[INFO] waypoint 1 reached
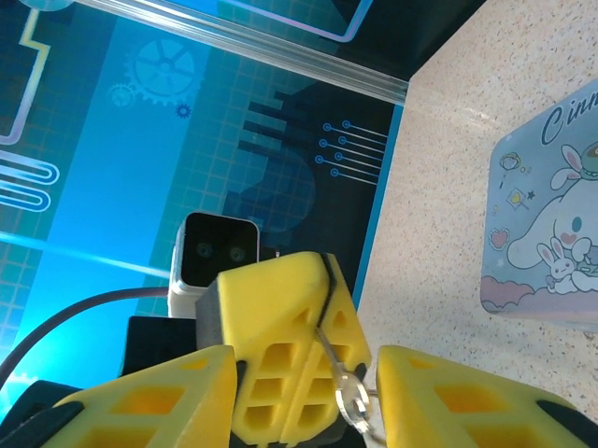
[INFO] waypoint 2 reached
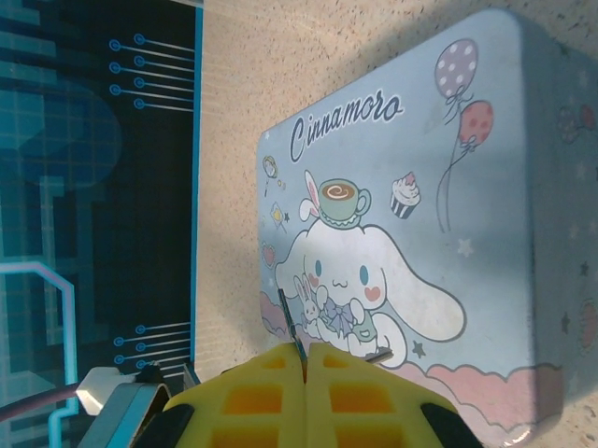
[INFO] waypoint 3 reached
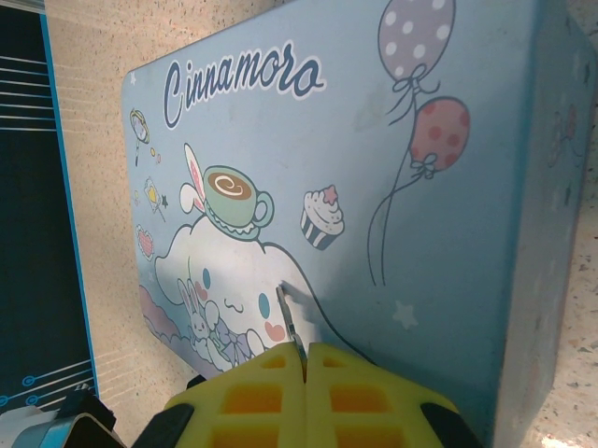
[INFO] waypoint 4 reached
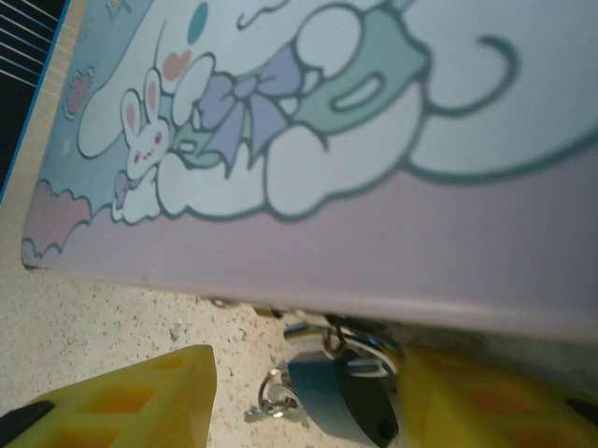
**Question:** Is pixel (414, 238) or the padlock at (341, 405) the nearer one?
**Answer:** That would be pixel (414, 238).

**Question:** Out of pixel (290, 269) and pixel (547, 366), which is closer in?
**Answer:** Pretty sure it's pixel (290, 269).

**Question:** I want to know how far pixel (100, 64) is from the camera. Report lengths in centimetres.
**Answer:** Close to 9.1 centimetres.

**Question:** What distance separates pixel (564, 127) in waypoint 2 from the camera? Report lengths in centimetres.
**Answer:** Approximately 10.6 centimetres.

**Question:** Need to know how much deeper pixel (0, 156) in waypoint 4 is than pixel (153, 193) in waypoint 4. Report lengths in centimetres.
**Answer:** By about 47.2 centimetres.

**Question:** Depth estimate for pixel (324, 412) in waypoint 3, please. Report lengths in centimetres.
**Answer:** It's 6.1 centimetres away.

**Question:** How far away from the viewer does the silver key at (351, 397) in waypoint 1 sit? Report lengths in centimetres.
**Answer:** It's roughly 9.3 centimetres from the lens.

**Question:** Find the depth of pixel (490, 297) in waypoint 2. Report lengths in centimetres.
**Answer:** About 10.5 centimetres.

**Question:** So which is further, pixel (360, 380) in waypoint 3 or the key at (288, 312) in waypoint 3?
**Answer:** The key at (288, 312) in waypoint 3, it's more distant.

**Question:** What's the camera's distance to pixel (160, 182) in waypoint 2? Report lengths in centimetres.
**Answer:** I'd estimate 69.3 centimetres.

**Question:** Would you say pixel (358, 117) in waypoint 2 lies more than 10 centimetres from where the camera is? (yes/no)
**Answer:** Yes.

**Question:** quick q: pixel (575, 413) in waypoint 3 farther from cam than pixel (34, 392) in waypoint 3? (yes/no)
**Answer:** No.

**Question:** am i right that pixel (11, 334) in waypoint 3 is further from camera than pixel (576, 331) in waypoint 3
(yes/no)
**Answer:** Yes.

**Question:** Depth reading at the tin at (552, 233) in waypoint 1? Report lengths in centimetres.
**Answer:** Estimated at 20.1 centimetres.

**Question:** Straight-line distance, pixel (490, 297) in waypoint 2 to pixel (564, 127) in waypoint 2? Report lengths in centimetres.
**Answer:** Best guess: 5.4 centimetres.

